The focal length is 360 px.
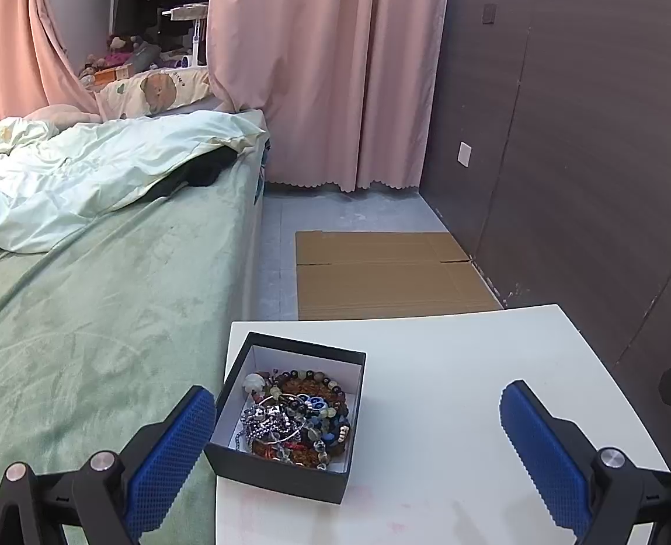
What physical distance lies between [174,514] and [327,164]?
170.8 centimetres

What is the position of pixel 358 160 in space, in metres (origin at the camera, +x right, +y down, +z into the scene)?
(0.111, -0.555, 1.724)

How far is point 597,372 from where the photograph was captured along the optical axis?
1.147 feet

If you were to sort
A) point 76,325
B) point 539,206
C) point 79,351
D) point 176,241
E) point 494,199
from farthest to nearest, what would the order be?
1. point 494,199
2. point 539,206
3. point 176,241
4. point 76,325
5. point 79,351

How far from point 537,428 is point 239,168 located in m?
0.89

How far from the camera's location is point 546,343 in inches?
15.59

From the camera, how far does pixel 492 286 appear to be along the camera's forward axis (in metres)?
1.25

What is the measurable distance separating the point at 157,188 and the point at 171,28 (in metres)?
2.52

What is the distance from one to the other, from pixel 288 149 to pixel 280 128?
11.4 cm

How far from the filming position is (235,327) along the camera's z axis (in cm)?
40.2

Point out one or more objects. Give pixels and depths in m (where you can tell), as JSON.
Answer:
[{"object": "white table", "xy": [445, 523], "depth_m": 0.226}, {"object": "small black box", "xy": [281, 478], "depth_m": 0.227}, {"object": "green bed", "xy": [43, 325]}, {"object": "rumpled pale quilt", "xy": [37, 192]}, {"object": "dark panelled wall", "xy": [621, 145], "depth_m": 0.610}]

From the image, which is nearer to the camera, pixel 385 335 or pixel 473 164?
pixel 385 335

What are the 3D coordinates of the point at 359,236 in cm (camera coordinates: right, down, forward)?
(10.1, -15.5, 152.2)

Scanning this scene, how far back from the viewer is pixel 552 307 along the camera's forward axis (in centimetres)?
45.4

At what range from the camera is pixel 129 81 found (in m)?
1.42

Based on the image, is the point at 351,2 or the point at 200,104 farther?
the point at 200,104

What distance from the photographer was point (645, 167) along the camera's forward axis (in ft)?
1.80

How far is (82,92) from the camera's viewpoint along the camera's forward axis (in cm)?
131.8
